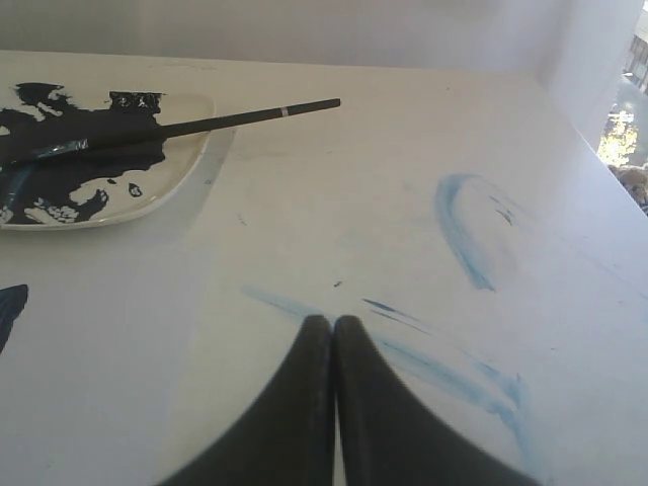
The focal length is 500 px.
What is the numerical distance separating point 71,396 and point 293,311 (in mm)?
132

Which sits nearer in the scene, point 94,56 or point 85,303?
point 85,303

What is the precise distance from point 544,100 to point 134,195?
0.498 m

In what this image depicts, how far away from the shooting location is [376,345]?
11.98 inches

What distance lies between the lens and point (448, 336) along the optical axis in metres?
0.312

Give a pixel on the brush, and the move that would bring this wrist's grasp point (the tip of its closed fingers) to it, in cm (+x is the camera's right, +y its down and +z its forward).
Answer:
(214, 124), offset (-10.6, -12.6, 35.7)

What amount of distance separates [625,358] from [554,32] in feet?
1.796

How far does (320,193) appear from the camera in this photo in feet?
1.437

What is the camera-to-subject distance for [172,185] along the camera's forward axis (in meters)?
0.414

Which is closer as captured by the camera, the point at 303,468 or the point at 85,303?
the point at 303,468

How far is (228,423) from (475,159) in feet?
1.159

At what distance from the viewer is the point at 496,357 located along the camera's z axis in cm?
30.0

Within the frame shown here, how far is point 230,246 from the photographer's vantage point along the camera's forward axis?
14.78 inches

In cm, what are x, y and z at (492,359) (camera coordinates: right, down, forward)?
(10.1, 8.3, 29.9)

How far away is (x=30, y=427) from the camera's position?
25.5cm

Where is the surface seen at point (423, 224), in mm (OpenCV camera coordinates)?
(82, 3, 408)

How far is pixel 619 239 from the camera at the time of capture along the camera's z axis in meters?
0.400
